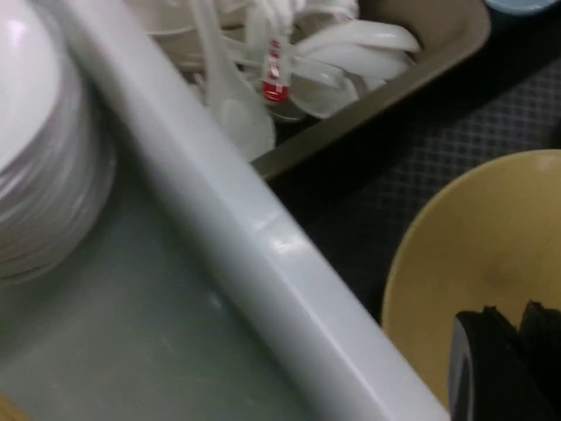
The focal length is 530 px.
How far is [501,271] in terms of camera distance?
0.341 metres

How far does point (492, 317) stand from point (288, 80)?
0.904 feet

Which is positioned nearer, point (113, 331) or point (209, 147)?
point (209, 147)

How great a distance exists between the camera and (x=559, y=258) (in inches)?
13.11

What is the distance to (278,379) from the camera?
0.332 metres

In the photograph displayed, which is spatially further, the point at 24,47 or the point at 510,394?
the point at 24,47

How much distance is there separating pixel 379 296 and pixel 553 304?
114 mm

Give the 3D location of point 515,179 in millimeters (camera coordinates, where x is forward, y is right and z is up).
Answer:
(310, 141, 18)

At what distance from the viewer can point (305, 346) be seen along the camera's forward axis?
235 millimetres

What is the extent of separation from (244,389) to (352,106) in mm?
186

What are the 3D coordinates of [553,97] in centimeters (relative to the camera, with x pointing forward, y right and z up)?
(42.3, 22.3, 9.3)

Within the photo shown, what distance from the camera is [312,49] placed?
365mm

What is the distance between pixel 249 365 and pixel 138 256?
0.343 ft

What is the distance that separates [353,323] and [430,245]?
0.113 metres

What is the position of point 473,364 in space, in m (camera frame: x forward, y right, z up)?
(0.094, 0.035, -0.028)

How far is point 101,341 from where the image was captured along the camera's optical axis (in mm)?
340

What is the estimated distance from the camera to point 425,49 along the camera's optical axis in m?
0.371

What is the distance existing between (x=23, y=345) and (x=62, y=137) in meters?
0.149

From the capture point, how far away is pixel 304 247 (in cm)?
22.1

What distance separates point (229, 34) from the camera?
370 millimetres

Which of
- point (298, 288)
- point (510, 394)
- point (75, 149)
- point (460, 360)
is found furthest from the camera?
point (75, 149)

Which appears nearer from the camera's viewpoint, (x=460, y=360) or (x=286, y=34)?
(x=460, y=360)

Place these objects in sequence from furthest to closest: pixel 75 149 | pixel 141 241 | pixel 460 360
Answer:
pixel 141 241 > pixel 75 149 > pixel 460 360
